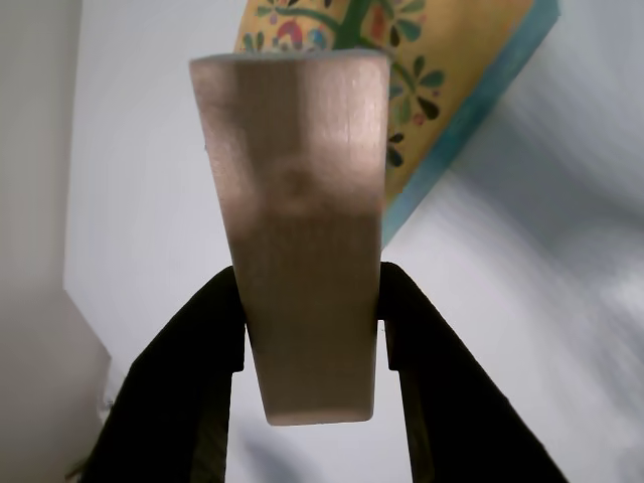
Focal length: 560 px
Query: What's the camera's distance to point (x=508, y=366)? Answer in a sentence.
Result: Point (x=508, y=366) is at a depth of 0.242 m.
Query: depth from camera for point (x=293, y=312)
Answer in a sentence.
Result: Measured from the camera, point (x=293, y=312) is 0.107 m away.
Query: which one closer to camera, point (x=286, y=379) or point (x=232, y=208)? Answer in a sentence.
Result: Of point (x=232, y=208) and point (x=286, y=379), the one nearer the lens is point (x=232, y=208).
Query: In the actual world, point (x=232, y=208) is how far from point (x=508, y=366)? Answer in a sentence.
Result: As the crow flies, point (x=232, y=208) to point (x=508, y=366) is 0.186 m.
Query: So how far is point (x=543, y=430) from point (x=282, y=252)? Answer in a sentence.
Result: Point (x=543, y=430) and point (x=282, y=252) are 0.189 m apart.
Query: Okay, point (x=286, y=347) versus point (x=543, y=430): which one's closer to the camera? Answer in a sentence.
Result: Of point (x=286, y=347) and point (x=543, y=430), nearest the camera position is point (x=286, y=347).
